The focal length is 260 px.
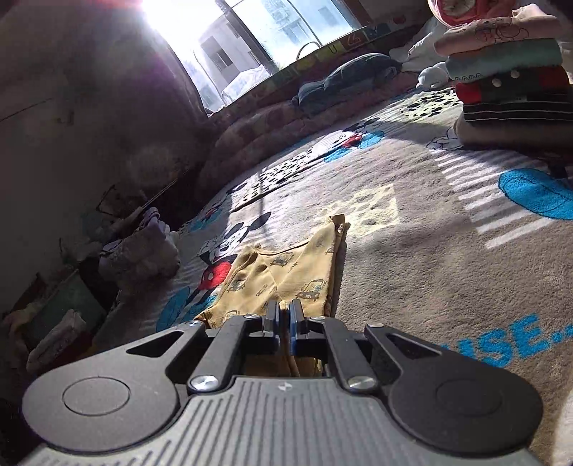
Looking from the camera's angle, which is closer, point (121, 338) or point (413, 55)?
point (121, 338)

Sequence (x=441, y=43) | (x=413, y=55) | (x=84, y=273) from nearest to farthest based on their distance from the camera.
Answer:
(x=441, y=43), (x=413, y=55), (x=84, y=273)

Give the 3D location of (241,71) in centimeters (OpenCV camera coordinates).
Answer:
(-29.2, -122.4, 163.4)

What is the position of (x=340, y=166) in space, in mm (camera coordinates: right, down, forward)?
(131, -171, 584)

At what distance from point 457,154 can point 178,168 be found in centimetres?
190.8

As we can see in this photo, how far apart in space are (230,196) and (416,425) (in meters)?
1.101

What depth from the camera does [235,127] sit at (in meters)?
1.498

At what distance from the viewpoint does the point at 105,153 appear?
1826 millimetres

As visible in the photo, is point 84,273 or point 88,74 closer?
point 84,273

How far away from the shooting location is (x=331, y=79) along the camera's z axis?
1126 mm

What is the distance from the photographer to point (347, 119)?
1.055 m

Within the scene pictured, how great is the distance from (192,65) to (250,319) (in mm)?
2110

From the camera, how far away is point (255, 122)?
55.42 inches

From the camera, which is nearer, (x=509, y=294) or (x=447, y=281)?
(x=509, y=294)

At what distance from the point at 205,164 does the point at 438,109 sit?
1.512 meters

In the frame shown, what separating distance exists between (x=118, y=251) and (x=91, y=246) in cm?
110.7

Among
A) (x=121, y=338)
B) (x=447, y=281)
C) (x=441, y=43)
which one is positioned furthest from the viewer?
(x=121, y=338)

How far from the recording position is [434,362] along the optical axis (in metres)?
0.061

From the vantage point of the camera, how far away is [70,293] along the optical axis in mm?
1050

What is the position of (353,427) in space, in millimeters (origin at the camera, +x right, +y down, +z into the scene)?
(14, 37, 43)

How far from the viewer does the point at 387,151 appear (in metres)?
0.495

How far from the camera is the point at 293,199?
0.570 metres

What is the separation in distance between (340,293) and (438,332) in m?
0.117
